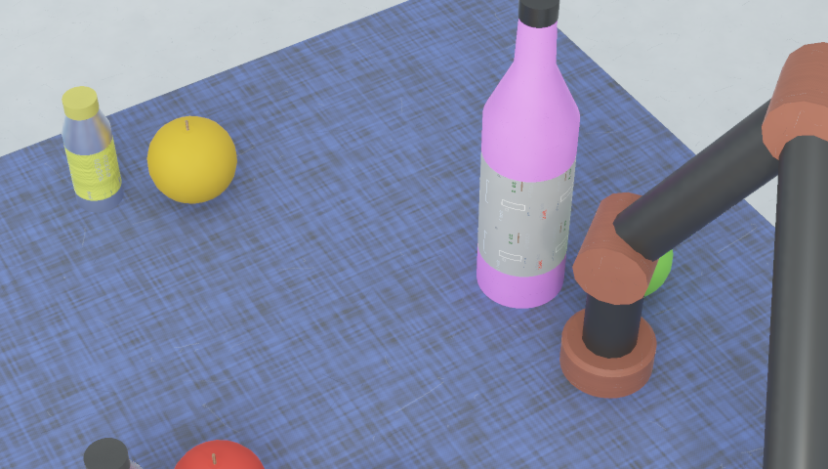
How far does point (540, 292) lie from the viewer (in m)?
1.296

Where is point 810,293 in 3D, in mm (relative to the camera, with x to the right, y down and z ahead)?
(252, 37, 972)

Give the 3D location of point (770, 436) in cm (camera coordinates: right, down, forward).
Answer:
(22.7, 12.8, 97.7)

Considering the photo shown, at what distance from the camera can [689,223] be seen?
3.574 ft

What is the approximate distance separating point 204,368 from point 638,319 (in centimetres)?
35.6

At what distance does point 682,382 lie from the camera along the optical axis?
1251mm

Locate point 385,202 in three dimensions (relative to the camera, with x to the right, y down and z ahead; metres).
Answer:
(-0.026, -0.029, 1.395)

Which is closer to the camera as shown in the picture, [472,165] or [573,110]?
[573,110]

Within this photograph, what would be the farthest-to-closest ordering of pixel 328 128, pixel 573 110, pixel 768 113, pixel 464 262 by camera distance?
1. pixel 328 128
2. pixel 464 262
3. pixel 573 110
4. pixel 768 113

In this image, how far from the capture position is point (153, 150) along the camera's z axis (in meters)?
1.357

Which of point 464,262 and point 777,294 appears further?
point 464,262

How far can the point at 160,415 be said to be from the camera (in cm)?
122.9

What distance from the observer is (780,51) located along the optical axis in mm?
2695

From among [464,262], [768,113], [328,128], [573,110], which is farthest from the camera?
[328,128]

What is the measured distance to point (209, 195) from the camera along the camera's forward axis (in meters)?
1.367

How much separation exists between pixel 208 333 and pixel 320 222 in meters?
0.158

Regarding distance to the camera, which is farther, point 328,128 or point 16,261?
point 328,128

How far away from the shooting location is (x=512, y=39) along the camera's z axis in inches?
61.27

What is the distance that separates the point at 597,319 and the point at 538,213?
9.8 centimetres

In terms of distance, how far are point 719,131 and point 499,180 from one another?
1.419m

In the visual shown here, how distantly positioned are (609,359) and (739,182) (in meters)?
0.233

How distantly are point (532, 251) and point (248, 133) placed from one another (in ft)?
1.131

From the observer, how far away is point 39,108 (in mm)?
2596
